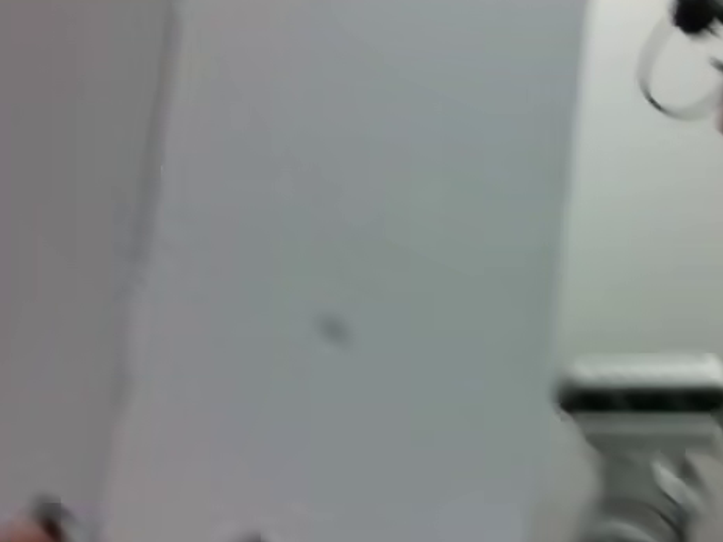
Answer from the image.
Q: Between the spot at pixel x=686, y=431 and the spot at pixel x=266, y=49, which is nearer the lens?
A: The spot at pixel x=686, y=431.
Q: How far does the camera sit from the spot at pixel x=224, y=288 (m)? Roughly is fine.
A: 0.94 meters.
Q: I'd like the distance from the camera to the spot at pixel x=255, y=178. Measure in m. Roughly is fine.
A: 0.93 meters.
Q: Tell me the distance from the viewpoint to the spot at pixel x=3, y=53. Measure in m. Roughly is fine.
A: 0.72 meters.
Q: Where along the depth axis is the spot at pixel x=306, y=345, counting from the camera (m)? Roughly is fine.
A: 0.92 meters.
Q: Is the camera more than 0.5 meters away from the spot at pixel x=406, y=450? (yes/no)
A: Yes.
